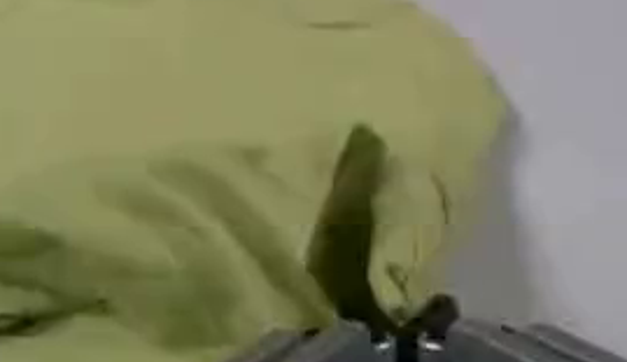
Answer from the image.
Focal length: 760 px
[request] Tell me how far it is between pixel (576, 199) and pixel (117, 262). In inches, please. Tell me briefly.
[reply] approx 7.5 inches
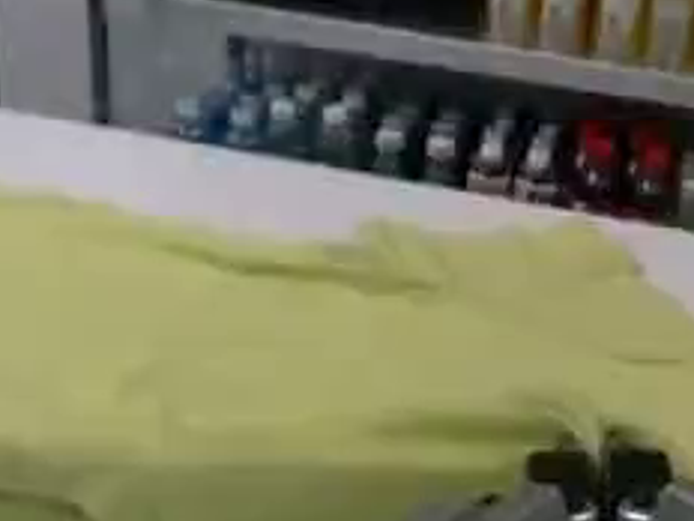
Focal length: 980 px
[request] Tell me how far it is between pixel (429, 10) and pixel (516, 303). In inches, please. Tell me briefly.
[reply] approx 35.5 inches
